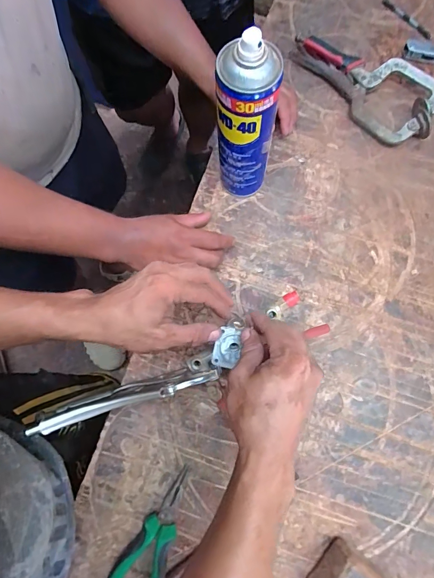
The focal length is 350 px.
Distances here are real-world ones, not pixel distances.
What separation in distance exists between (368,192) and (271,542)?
0.450 meters

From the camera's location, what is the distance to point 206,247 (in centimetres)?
44.1

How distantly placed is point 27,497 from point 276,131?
0.532m

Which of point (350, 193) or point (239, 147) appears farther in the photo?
point (350, 193)

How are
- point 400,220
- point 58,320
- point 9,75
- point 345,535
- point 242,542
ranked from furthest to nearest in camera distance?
point 400,220, point 345,535, point 9,75, point 58,320, point 242,542

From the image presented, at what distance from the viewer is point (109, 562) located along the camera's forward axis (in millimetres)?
409

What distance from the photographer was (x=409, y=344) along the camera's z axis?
0.453 metres

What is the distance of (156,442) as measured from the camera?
1.433 feet

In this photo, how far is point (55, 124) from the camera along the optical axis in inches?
17.30

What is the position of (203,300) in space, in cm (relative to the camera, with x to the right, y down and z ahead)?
(-1.3, 1.1, 34.1)

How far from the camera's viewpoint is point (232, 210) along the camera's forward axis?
0.499 m

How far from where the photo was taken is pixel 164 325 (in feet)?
1.089

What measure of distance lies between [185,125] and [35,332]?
1.218 metres

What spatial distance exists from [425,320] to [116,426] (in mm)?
423

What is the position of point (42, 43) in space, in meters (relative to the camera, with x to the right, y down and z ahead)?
(-0.188, -0.265, 0.381)

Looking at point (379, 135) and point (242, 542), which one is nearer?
point (242, 542)

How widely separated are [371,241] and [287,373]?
286 millimetres

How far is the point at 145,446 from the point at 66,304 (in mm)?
218

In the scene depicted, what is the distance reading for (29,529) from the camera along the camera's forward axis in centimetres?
31.7

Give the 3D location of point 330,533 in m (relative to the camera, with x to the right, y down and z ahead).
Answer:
(0.132, 0.284, 0.406)

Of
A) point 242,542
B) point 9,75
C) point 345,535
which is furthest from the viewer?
point 345,535

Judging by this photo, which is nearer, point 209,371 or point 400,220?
point 209,371

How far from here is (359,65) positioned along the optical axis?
0.516 m
